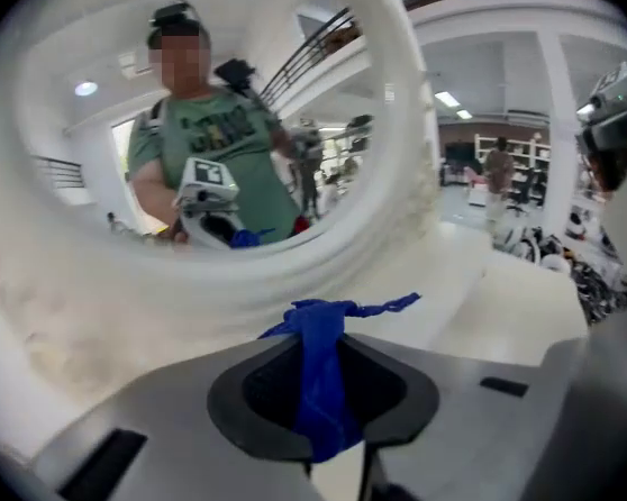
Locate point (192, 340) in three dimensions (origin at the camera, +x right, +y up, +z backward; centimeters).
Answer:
(-9.7, -7.2, -11.0)

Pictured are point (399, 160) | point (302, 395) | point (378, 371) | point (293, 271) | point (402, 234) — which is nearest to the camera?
point (378, 371)

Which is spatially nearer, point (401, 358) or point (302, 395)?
point (401, 358)

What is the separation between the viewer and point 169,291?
92 mm

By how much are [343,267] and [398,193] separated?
11.9 centimetres

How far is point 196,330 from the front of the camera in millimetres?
109

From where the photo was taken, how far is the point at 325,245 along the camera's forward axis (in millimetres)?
161

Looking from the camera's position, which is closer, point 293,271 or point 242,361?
point 242,361

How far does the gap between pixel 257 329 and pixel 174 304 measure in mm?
73

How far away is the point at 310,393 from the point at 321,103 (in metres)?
4.178

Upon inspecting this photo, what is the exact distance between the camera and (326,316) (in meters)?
0.103

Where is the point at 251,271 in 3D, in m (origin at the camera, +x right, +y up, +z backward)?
(-0.049, -0.016, -0.127)

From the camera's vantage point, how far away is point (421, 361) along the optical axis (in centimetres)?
6.1

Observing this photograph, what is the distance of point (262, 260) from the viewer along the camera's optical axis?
0.138 m

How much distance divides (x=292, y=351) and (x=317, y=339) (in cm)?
1.7

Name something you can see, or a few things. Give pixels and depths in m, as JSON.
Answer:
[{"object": "cloth", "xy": [324, 385], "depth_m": 0.088}]

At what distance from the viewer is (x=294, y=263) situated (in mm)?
144

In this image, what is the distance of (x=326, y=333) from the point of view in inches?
3.87
